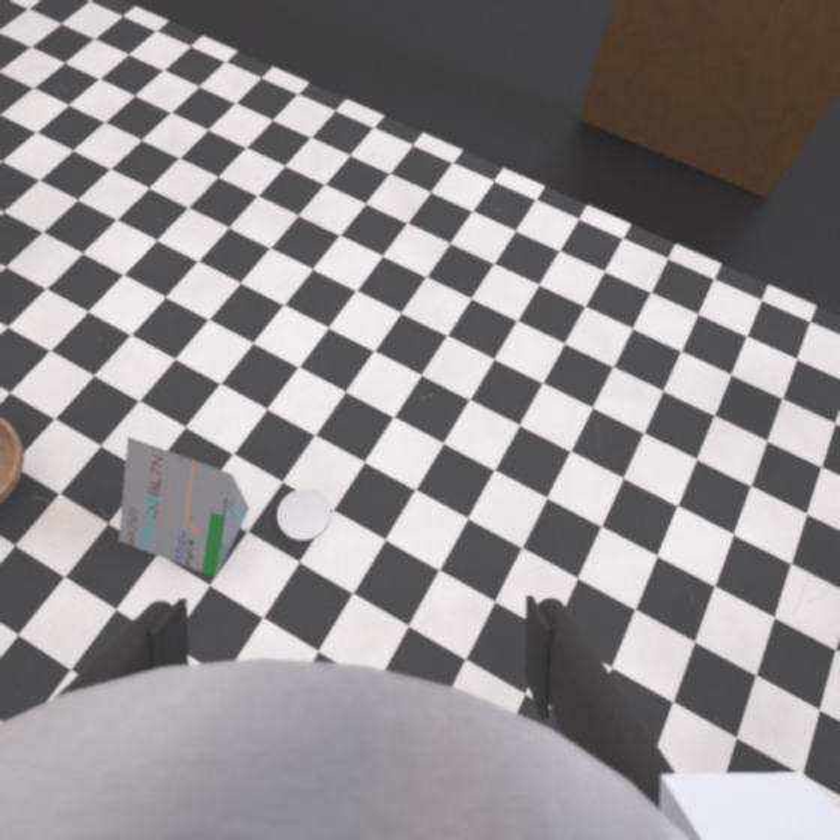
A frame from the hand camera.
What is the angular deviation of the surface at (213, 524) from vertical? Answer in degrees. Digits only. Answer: 39
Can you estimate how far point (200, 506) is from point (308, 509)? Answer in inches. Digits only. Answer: 2
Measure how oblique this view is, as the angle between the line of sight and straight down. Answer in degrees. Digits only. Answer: 27
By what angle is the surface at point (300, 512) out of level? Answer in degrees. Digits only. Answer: 0
